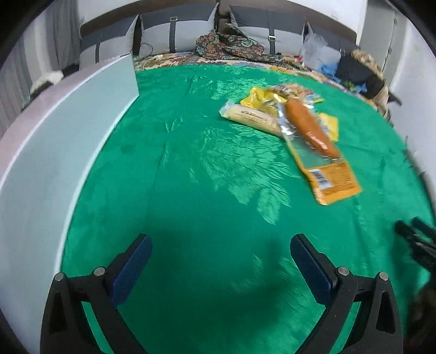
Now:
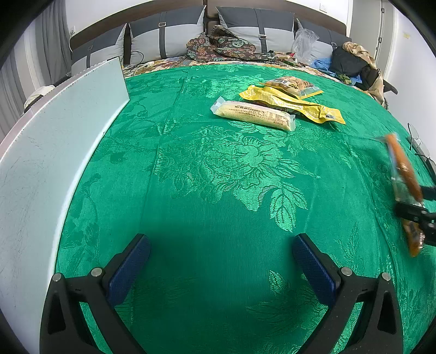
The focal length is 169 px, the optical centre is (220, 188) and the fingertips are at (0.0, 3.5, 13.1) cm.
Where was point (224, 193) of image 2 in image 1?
[220, 187]
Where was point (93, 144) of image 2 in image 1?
[104, 135]
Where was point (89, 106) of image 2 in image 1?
[104, 99]
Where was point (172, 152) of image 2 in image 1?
[178, 148]
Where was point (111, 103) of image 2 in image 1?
[122, 98]
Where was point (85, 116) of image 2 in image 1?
[99, 108]
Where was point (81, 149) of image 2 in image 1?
[93, 139]
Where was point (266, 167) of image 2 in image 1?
[258, 168]
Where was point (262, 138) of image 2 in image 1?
[258, 142]
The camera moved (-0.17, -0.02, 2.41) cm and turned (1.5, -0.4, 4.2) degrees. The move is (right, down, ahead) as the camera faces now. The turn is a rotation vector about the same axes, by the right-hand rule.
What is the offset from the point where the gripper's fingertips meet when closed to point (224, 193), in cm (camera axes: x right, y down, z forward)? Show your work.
Match in image 1: (220, 187)
Lens distortion: small
Without the rotation = (220, 187) rotated by (-1.5, 0.4, -4.2) degrees = (221, 191)
Shift in x = 221 − 224 = -3 px, too small to triangulate
Estimated depth ≈ 13.7 cm
Right of the camera = (x − centre x) × depth / focal length = (224 − 220) × 13.7 / 169 = 0.3 cm
Down from the camera = (y − centre y) × depth / focal length = (193 − 188) × 13.7 / 169 = 0.4 cm
From the fingertips = (right, down, depth) − fingertips = (0.3, 0.4, 13.7) − (0.0, 3.5, 13.1) = (0.3, -3.1, 0.6) cm
Would closing now pinch that exact spot? no
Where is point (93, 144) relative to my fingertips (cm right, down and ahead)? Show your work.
Match in image 1: (104, 135)
Lens distortion: too large to triangulate
Estimated depth ≈ 17.6 cm
Right of the camera ≈ -17.3 cm
Down from the camera ≈ -5.9 cm
From the fingertips = (right, down, depth) − fingertips = (-17.3, -5.9, 17.6) − (0.0, 3.5, 13.1) = (-17.3, -9.4, 4.5) cm
Would closing now pinch that exact spot? no
